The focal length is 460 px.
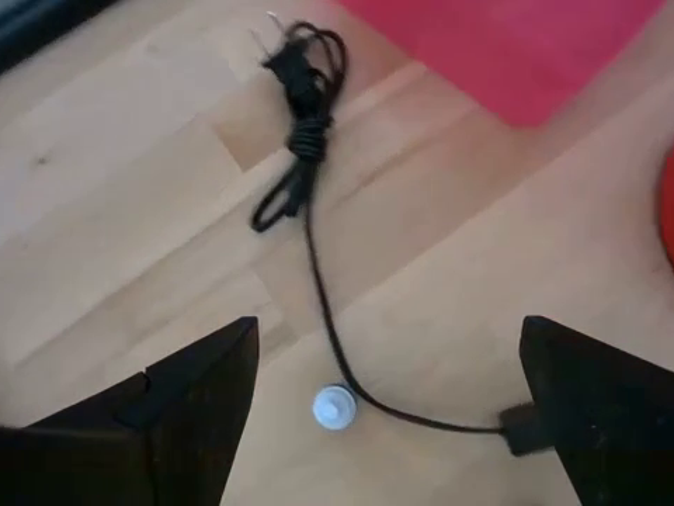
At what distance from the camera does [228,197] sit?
0.244 meters

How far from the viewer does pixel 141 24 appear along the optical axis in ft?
0.893

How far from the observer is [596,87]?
252mm

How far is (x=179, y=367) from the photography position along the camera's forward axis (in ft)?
0.249

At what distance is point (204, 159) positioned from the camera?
0.250 m

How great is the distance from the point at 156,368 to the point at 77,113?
24.2cm

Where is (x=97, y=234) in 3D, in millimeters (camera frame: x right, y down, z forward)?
(-129, -10, 242)

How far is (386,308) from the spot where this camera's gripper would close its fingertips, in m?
0.119

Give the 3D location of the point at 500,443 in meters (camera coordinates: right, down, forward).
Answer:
(0.076, 0.089, 0.210)

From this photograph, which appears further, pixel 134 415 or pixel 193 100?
pixel 193 100

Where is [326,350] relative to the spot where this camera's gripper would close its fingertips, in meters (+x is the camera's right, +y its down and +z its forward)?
(-0.015, 0.028, 0.113)

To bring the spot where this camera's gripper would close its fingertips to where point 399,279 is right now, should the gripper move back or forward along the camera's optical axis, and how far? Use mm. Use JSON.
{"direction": "forward", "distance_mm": 121}

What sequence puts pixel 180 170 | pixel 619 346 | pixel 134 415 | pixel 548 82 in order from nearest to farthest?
1. pixel 134 415
2. pixel 548 82
3. pixel 619 346
4. pixel 180 170

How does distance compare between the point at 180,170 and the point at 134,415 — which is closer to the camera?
the point at 134,415

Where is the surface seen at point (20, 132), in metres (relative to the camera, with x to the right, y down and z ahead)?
(-0.183, -0.069, 0.259)

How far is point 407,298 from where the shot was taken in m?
0.228

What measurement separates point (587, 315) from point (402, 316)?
0.091 metres

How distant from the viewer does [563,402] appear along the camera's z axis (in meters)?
0.076

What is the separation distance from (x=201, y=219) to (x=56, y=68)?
135mm

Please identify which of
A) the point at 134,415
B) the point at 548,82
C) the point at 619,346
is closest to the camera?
the point at 134,415

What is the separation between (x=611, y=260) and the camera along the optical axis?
228mm

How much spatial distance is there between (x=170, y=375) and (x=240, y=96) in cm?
21.7

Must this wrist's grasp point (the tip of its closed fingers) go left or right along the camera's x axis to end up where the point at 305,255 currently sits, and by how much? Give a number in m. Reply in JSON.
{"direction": "left", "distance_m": 0.026}

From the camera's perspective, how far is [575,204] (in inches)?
9.29

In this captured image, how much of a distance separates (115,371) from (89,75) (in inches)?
6.82

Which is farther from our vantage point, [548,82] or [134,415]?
[548,82]

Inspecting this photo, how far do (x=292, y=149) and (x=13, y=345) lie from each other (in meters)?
0.173
